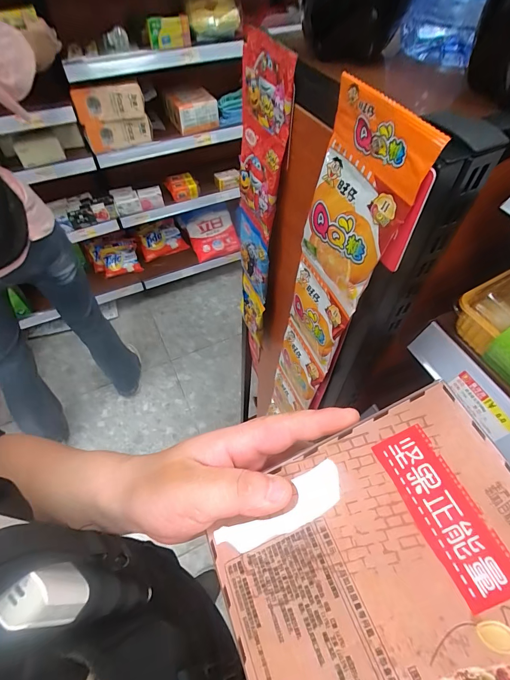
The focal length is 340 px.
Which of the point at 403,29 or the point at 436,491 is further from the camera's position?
the point at 403,29

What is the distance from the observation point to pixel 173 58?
3.481 ft

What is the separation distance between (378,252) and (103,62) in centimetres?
126.4

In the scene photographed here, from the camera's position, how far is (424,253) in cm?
25.4

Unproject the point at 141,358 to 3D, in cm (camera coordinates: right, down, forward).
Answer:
(-59.3, 9.7, 178.6)

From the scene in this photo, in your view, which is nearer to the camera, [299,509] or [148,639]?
[299,509]

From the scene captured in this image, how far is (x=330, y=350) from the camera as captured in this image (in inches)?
14.28

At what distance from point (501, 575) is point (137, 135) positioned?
158.5 centimetres

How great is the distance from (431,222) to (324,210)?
85mm

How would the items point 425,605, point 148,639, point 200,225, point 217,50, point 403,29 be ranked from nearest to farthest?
point 425,605 → point 148,639 → point 403,29 → point 217,50 → point 200,225

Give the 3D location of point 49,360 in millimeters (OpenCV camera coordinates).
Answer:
(-1062, 107, 1765)

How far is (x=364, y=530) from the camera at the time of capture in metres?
0.18

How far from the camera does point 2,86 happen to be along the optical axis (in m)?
0.68

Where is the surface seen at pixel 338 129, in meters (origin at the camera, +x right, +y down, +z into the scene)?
(0.060, -0.151, 0.246)

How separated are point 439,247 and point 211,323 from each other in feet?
5.43

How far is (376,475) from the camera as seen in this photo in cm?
19.4

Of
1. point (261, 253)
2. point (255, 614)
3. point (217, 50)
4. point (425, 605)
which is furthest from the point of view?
point (217, 50)

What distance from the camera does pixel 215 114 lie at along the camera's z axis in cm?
134.6

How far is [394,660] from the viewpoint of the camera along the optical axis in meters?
0.16

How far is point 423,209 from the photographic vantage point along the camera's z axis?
213 millimetres

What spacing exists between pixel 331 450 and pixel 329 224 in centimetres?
17.6

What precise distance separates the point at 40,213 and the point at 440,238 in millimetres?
949

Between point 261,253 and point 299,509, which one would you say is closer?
point 299,509
